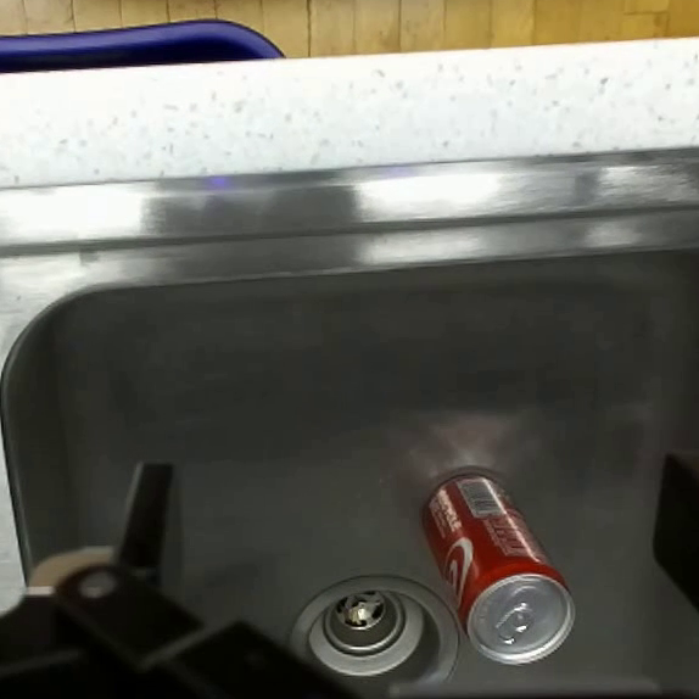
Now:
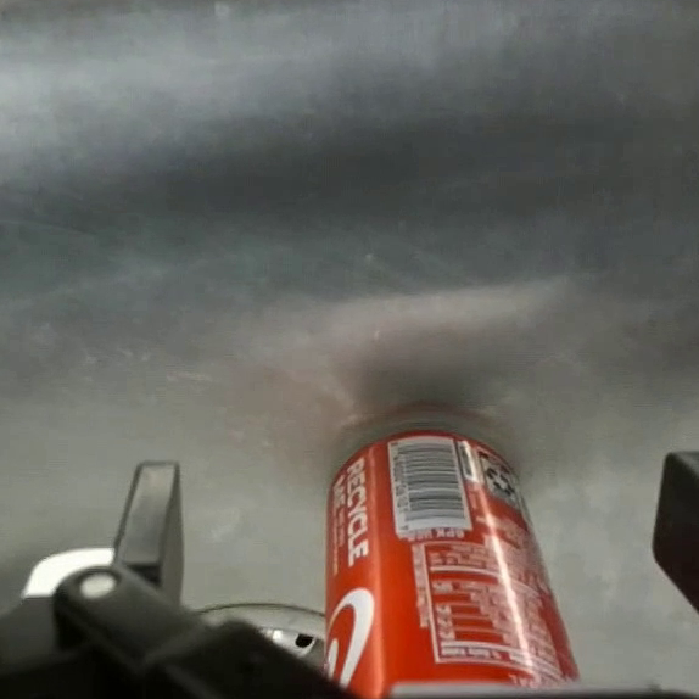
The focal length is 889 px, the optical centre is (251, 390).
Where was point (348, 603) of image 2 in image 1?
[456, 546]
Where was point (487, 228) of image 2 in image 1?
[503, 384]
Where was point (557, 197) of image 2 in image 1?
[532, 371]
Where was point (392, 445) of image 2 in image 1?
[458, 482]
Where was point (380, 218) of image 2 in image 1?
[457, 379]
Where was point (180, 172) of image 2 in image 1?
[374, 359]
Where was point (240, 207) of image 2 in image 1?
[397, 374]
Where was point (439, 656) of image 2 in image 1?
[505, 556]
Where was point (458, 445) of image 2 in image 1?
[488, 483]
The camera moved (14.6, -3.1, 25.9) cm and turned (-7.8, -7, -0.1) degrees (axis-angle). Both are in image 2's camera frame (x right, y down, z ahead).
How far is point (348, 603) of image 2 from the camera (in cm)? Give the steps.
Same point in image 1: (456, 546)
Lens distortion: small
Corrected for the turn = (456, 546) rotated by (7.8, 7, 0.1) degrees = (570, 427)
Parallax in x = 570 - 348 = 222 px
Pixels from centre = 570 - 251 = 319 px
Depth = (focal length · move right - pixels from centre · move ahead) / parallax = (889 · 14.6 - 319 · 25.9) / 222 = (12979.4 - 8262.1) / 222 = 4717.3 / 222 = 21.2 cm
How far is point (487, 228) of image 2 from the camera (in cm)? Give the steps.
Same point in image 1: (503, 384)
Lens distortion: small
Corrected for the turn = (503, 384) rotated by (7.8, 7, 0.1) degrees = (629, 260)
Parallax in x = 629 - 487 = 142 px
Pixels from centre = 629 - 251 = 378 px
Depth = (focal length · move right - pixels from centre · move ahead) / parallax = (889 · 14.6 - 378 · 25.9) / 142 = (12979.4 - 9790.2) / 142 = 3189.2 / 142 = 22.5 cm
